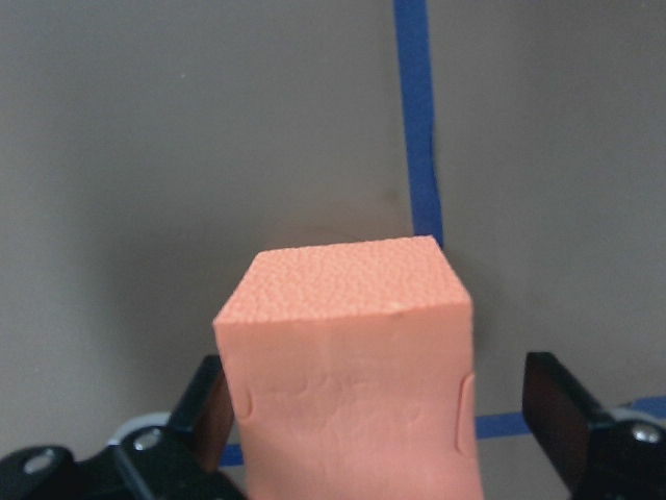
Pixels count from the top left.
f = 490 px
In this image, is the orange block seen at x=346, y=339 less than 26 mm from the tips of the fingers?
no
